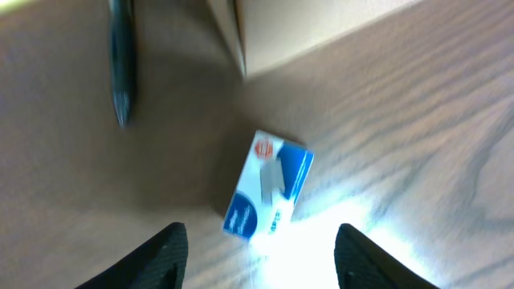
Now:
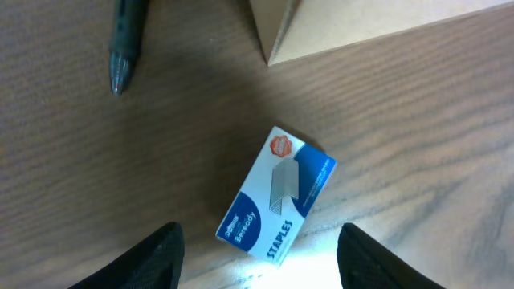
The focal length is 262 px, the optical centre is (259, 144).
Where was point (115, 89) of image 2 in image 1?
[120, 120]
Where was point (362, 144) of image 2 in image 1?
[338, 133]
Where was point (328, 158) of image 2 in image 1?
[305, 153]
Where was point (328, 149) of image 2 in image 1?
[308, 143]
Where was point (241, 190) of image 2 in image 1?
[237, 188]
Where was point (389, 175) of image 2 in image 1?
[367, 157]
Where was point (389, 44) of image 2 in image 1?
[350, 40]
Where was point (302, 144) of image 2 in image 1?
[280, 145]
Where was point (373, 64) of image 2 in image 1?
[338, 61]
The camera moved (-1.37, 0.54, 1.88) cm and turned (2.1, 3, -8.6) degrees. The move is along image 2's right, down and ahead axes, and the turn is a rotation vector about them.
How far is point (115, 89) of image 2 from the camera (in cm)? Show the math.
Match in image 1: (120, 120)
Lens distortion: small
With the camera's turn undone = (120, 120) rotated by (-2.1, -3, 8.6) degrees = (107, 107)
Shift in y = 107 - 89 = 18 px
Pixels from centre = 107 - 144 = -37 px
Depth = (focal length * move down - pixels from centre * move ahead) / shift = (262 * 0.54 - (-37) * 1.88) / 18 = (141.48 - (-69.56)) / 18 = 211.04 / 18 = 11.7 cm
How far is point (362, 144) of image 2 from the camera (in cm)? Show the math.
Match in image 1: (338, 133)
Lens distortion: small
With the camera's turn undone = (338, 133) rotated by (-2.1, -3, 8.6) degrees = (323, 153)
Shift in x = 323 - 362 = -39 px
Pixels from centre = 323 - 259 = 64 px
Depth = (focal length * move right - pixels from centre * move ahead) / shift = (262 * (-1.37) - 64 * 1.88) / (-39) = (-358.94 - 120.32) / (-39) = -479.26 / (-39) = 12.3 cm
